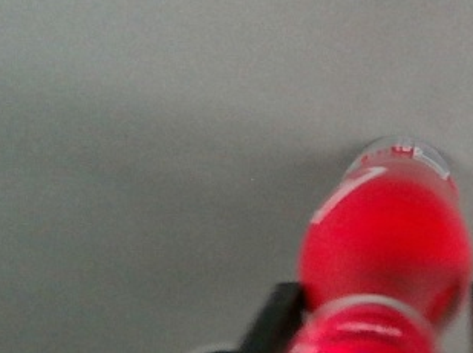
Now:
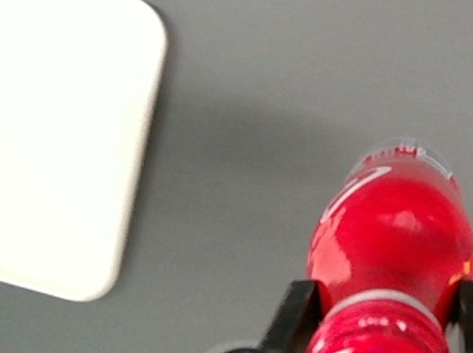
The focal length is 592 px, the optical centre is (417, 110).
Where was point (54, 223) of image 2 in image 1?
out of view
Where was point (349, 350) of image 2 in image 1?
moved
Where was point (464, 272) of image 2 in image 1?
moved
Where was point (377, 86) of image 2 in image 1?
[176, 122]
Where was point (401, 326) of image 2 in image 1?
moved
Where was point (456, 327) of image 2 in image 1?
moved
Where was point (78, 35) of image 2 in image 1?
out of view
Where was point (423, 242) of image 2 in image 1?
moved
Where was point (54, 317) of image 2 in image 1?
out of view
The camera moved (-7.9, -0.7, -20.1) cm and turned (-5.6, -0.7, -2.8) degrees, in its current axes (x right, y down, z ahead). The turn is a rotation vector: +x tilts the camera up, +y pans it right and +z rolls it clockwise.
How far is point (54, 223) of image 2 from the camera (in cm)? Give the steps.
Same point in image 1: out of view, so can't triangulate
Depth by eye ≈ 49.9 cm
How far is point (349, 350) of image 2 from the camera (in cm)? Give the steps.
Same point in image 1: it moved, so can't triangulate
Depth by eye ≈ 11.3 cm
